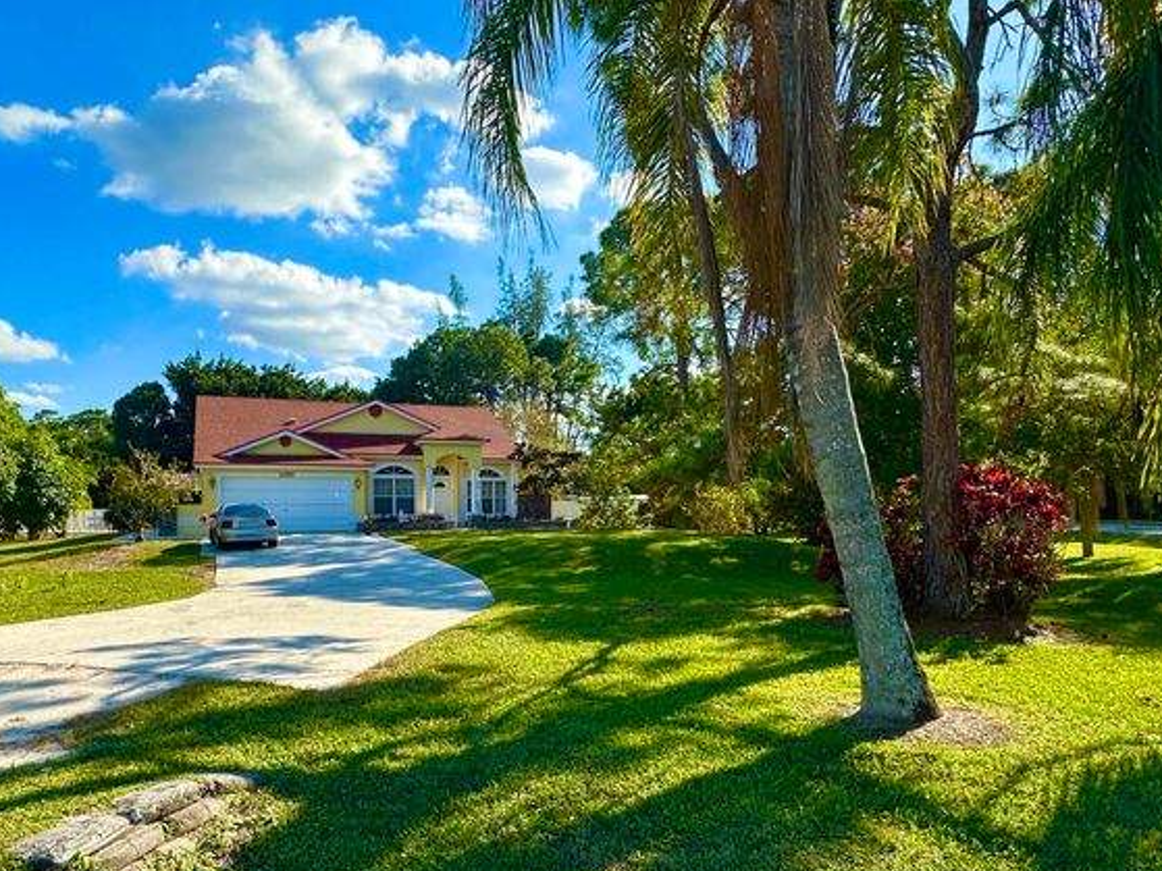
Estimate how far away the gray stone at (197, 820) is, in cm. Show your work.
Edge pixels: (165, 831), (224, 802)
Actual span ≈ 34.1 cm
Apparent span = sqrt((224 - 165)^2 + (831 - 802)^2) = 66 px
Focal length ≈ 790 px
Depth = focal length * actual span / apparent span = 790 * 34.1 / 66 = 408.2 cm
